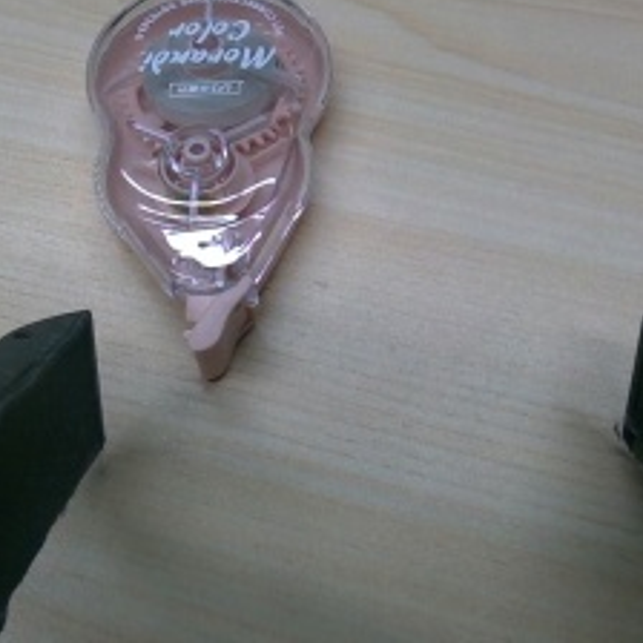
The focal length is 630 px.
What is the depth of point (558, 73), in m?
0.146
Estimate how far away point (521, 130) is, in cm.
13.7
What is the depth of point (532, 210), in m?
0.127
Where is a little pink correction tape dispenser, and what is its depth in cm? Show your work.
Location: (210, 58)
Edges: (103, 155), (306, 195)
Span in pixels = sqrt((306 - 103)^2 + (195 - 155)^2) = 207 px
Physical span ≈ 4.0 cm
Distance from the camera = focal length * physical span / span in pixels = 630 * 4.0 / 207 = 12.2 cm
